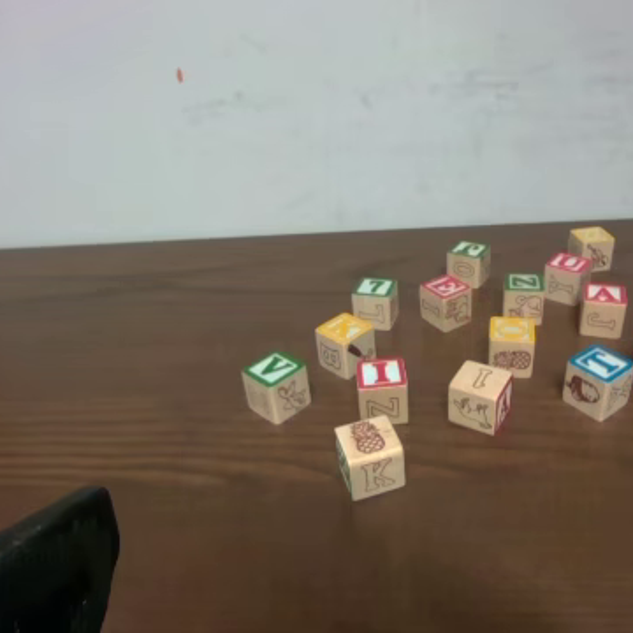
My fingers vs the block at (477, 387): how far apart, left to right, in millimeters?
Answer: 56 right
Distance of the block at (477, 387) from the lens, in millimeters? Just the number.
Answer: 336
How much farther forward along the gripper's axis is the cube at (598, 370) than the fingertips, in millimeters? Just the number.
Answer: 222
On which side, left or right, of the fingers is the cube at (598, 370)?
Answer: right
